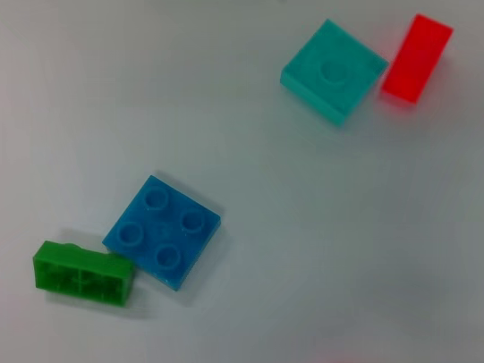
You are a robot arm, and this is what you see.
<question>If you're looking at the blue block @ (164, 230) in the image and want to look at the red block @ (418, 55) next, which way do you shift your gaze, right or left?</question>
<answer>right</answer>
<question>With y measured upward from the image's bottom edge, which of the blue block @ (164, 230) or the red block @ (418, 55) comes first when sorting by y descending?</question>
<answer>the red block</answer>
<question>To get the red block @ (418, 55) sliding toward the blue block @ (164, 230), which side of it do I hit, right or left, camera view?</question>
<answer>right</answer>
